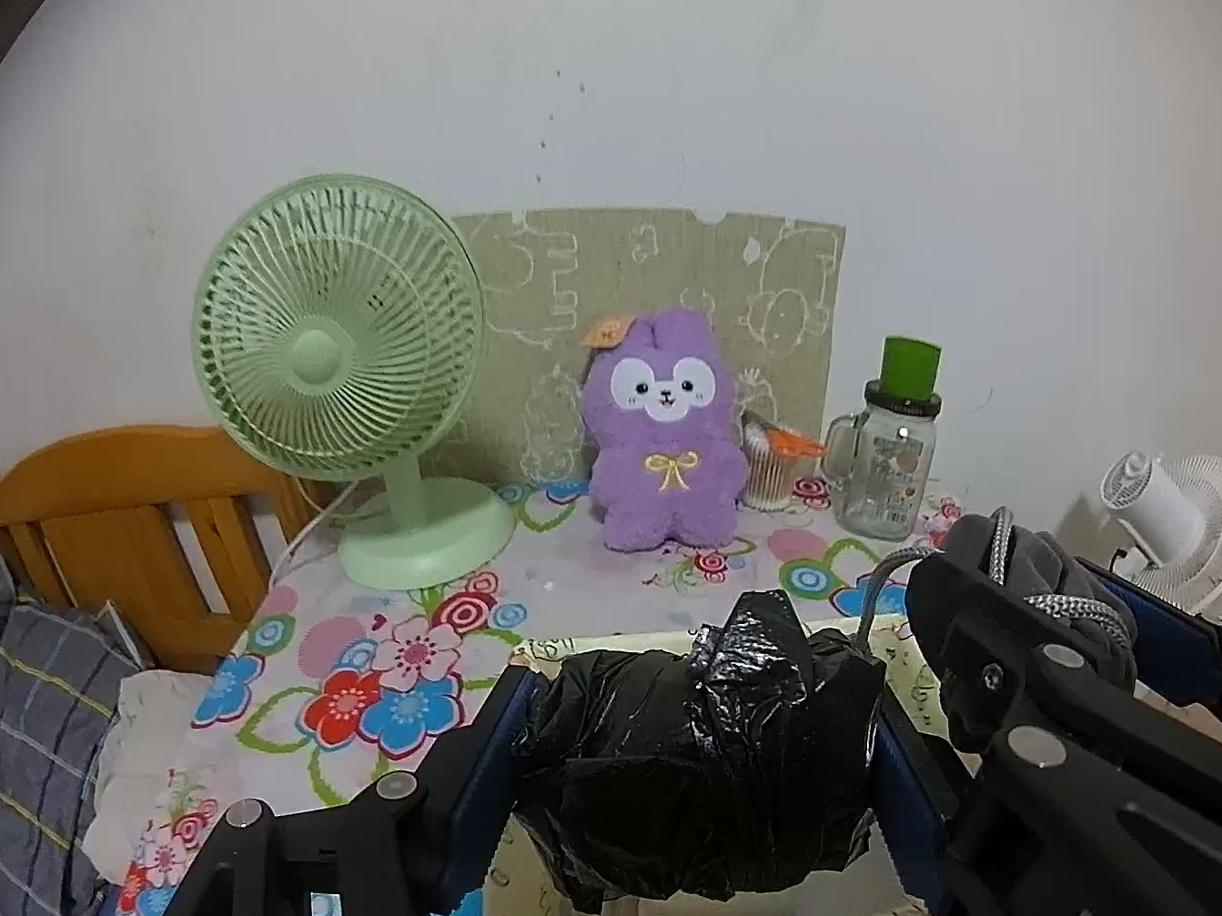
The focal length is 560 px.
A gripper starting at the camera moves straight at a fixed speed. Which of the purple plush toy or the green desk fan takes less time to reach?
the green desk fan
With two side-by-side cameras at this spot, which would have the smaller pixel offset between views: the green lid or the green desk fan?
the green lid
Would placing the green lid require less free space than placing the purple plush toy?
yes
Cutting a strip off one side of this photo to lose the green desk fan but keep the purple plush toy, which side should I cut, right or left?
left
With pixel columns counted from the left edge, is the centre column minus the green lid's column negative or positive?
negative
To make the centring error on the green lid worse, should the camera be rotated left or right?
left
